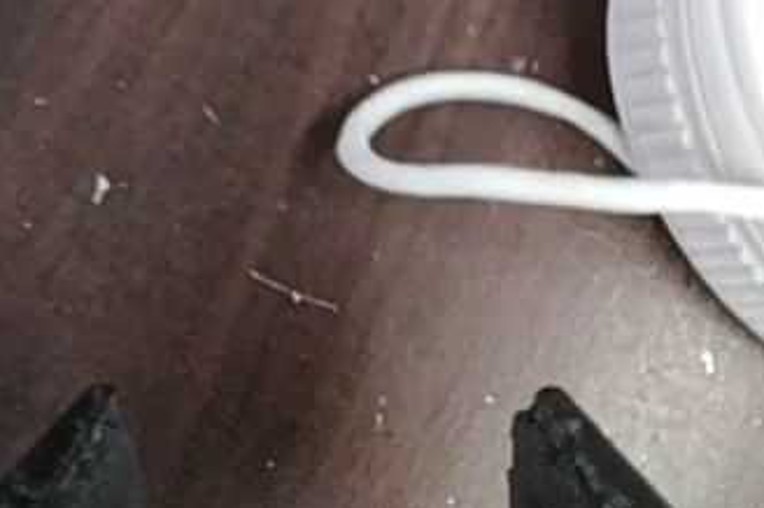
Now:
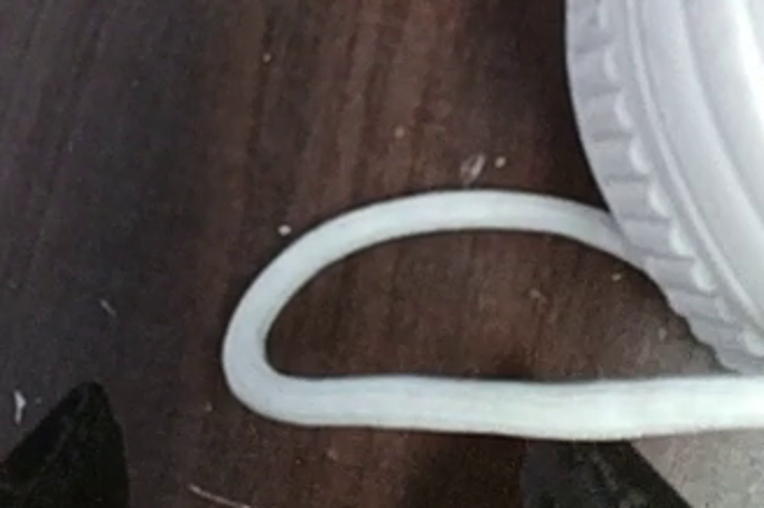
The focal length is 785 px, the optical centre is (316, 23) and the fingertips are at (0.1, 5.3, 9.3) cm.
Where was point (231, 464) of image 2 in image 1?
[292, 255]
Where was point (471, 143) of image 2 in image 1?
[518, 48]
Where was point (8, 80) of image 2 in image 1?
out of view
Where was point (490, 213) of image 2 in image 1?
[529, 96]
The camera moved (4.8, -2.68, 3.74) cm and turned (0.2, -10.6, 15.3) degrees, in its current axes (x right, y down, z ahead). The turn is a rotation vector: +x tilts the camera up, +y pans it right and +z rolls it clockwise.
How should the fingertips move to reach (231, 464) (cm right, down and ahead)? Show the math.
Same point in image 1: (292, 255)
Lens distortion: large, but it has little effect on this depth
Without the rotation = (292, 255) rotated by (-0.2, 10.6, -15.3) degrees = (501, 241)
Parallax in x = 501 - 231 = 270 px
Pixels from centre = 501 - 316 = 185 px
Depth = (focal length × move right - pixels from centre × move ahead) / parallax = (785 × 4.8 - 185 × 3.74) / 270 = (3768 - 691.9) / 270 = 3076.1 / 270 = 11.4 cm
Right of the camera ≈ -1.4 cm
Down from the camera ≈ 7.2 cm
Offset = (right, down, depth) - fingertips = (-1.4, 7.2, 11.4) - (0.1, 5.3, 9.3) = (-1.5, 1.9, 2.1) cm
If I closed now, would that point be between the fingertips? no
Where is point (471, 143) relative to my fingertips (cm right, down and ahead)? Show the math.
Same point in image 1: (518, 48)
Lens distortion: small
Without the rotation = (518, 48) rotated by (-0.2, 10.6, -15.3) degrees = (681, -26)
Parallax in x = 681 - 471 = 210 px
Pixels from centre = 681 - 316 = 365 px
Depth = (focal length × move right - pixels from centre × move ahead) / parallax = (785 × 4.8 - 365 × 3.74) / 210 = (3768 - 1365.1) / 210 = 2402.9 / 210 = 11.4 cm
Right of the camera = (x - centre x) × depth / focal length = (471 - 316) × 11.4 / 785 = 2.3 cm
Down from the camera = (y - centre y) × depth / focal length = (143 - 23) × 11.4 / 785 = 1.7 cm
Offset = (right, down, depth) - fingertips = (2.3, 1.7, 11.4) - (0.1, 5.3, 9.3) = (2.2, -3.6, 2.1) cm
If I closed now, would that point be between the fingertips? no
